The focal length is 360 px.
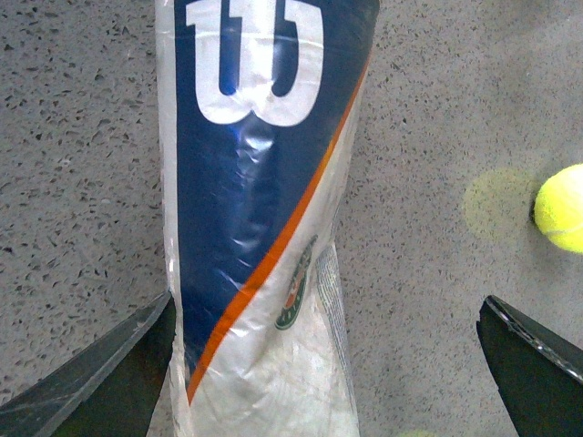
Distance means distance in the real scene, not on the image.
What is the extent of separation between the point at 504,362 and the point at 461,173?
18.6 centimetres

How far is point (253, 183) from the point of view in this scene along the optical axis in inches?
3.32

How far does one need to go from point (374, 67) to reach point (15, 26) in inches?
6.44

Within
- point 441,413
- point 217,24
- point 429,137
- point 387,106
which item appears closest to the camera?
point 217,24

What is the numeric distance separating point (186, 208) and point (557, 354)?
8.8cm

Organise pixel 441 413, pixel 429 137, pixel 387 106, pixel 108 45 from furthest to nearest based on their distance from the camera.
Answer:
pixel 441 413
pixel 429 137
pixel 387 106
pixel 108 45

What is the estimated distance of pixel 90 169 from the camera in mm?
133

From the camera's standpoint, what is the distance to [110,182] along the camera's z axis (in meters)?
0.137

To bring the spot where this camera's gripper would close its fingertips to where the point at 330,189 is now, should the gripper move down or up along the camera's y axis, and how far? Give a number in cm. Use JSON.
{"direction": "up", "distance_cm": 3.1}

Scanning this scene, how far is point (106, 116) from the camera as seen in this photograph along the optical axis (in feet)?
0.440

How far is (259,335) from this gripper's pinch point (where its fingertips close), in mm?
19

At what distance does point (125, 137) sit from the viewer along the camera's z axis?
138mm

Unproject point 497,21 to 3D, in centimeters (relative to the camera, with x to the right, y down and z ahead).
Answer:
(15.1, -14.8, 26.4)

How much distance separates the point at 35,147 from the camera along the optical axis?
12.4cm

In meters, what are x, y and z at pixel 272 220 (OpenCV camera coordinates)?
(-0.005, -0.001, 0.087)

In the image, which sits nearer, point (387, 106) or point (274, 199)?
point (274, 199)

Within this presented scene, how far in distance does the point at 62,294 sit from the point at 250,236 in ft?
0.294

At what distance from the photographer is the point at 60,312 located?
131mm

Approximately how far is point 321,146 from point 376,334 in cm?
15.8

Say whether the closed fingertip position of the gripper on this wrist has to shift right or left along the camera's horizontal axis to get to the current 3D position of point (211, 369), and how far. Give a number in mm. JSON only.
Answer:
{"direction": "left", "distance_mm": 29}

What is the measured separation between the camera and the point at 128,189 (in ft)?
0.461

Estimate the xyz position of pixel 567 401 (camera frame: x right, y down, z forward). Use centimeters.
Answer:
(5.5, 3.5, 7.1)

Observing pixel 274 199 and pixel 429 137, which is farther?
pixel 429 137

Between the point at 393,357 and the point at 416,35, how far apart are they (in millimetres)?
198

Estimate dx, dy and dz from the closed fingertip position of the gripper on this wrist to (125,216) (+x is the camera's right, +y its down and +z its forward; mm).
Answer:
(-73, -25, 40)

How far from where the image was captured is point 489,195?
0.269 meters

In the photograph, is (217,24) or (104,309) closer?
(217,24)
